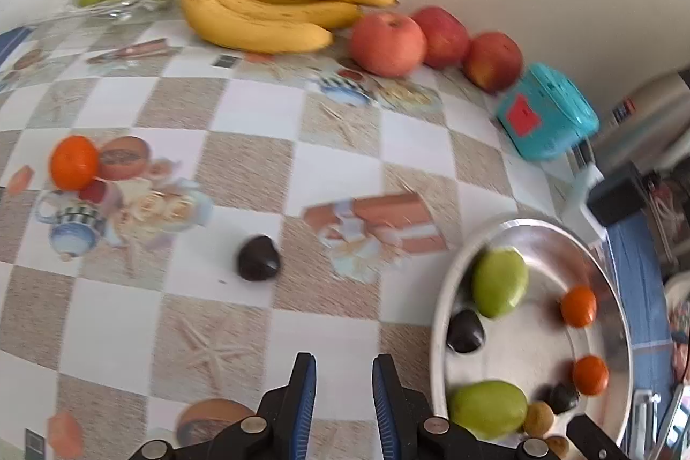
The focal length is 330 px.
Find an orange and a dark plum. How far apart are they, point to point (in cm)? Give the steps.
Orange: pixel (73, 163), depth ≈ 15.3 cm
Dark plum: pixel (257, 257), depth ≈ 17.5 cm
Offset in the image plane ≈ 14.4 cm
Depth offset = 17.5 - 15.3 = 2.2 cm
Total distance = sqrt(offset in the image plane^2 + depth offset^2) = sqrt(14.4^2 + 2.2^2) = 14.6 cm
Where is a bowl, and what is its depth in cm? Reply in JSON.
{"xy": [613, 327], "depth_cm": 22.7}
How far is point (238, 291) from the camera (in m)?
0.184
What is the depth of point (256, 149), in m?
0.214
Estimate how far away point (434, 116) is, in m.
0.273
